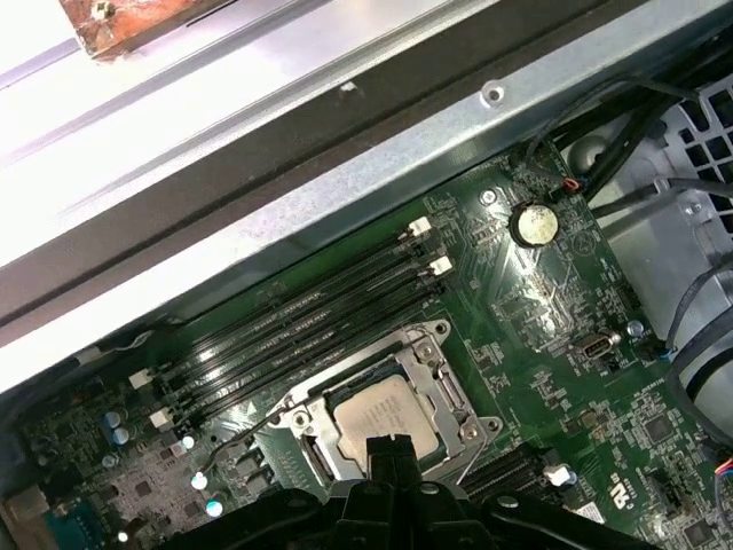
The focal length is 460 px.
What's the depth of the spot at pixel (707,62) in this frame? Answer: Maybe 22 cm.
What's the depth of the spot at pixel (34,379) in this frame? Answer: Maybe 8 cm.
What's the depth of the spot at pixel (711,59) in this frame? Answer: Maybe 22 cm.
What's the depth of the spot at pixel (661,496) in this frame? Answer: Maybe 23 cm.
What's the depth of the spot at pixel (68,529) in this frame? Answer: Maybe 22 cm.
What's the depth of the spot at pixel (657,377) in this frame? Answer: Maybe 23 cm.
